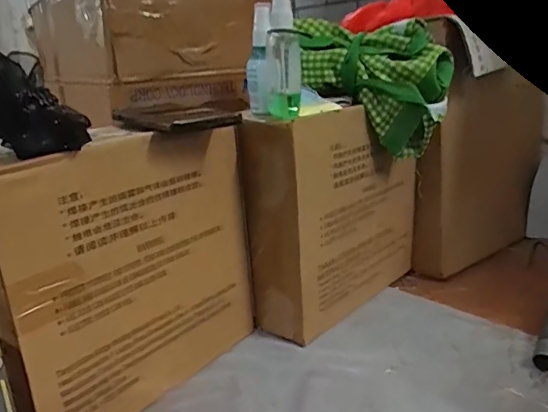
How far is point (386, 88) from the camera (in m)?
0.593
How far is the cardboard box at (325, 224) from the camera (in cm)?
66.6
